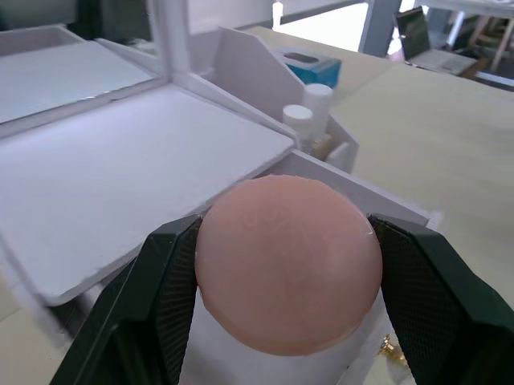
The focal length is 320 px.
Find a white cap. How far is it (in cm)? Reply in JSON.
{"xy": [297, 115], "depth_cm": 24.7}
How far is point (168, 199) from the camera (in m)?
0.162
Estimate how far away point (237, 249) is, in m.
0.087
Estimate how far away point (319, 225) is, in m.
0.087
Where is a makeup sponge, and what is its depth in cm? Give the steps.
Position in the image: (287, 266)
Edges: (195, 265), (381, 265)
Size in pixels = 381 - 195 = 186 px
Actual size ≈ 5.2 cm
Depth = focal length × actual size / size in pixels = 320 × 5.2 / 186 = 8.9 cm
